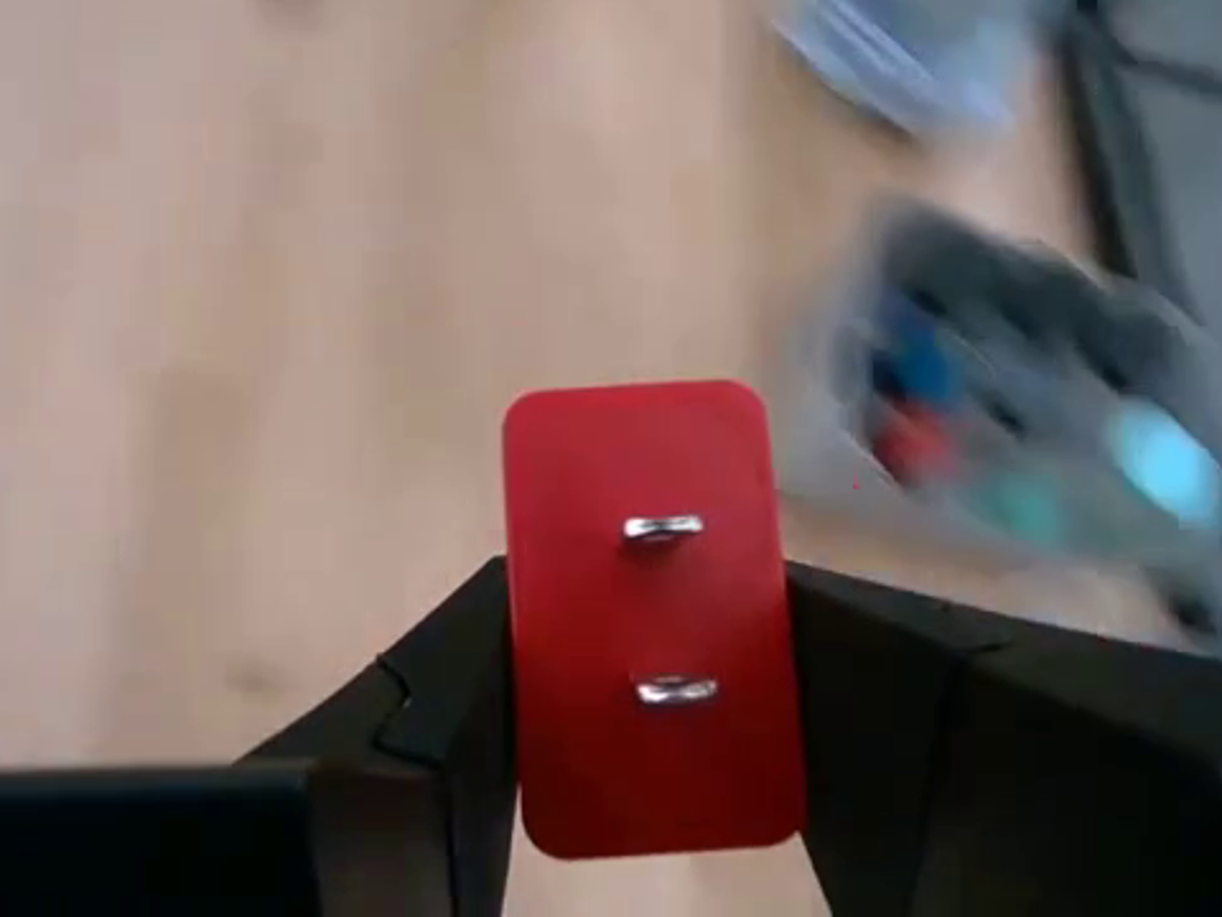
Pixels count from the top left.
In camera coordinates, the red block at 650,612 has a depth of 8.3 centimeters.
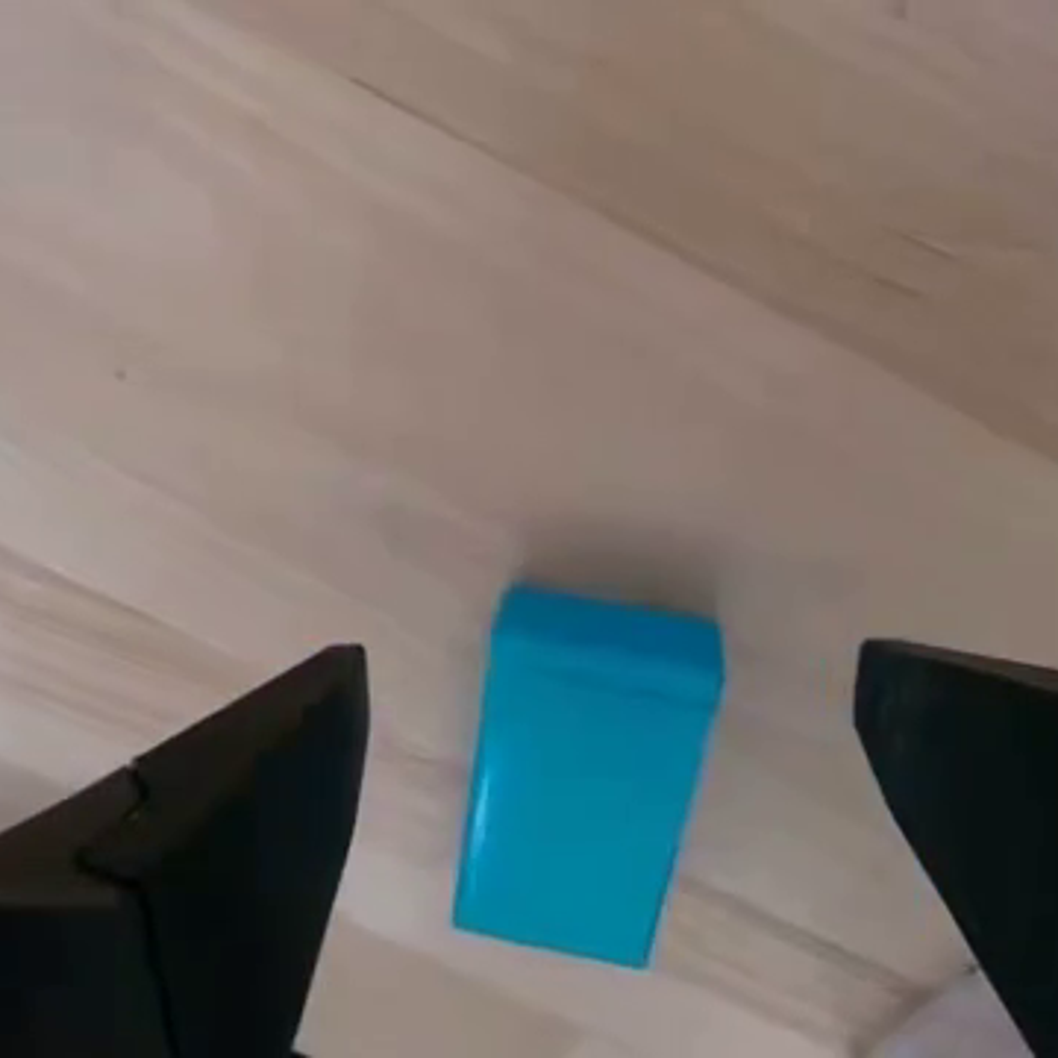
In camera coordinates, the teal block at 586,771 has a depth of 14.7 centimeters.
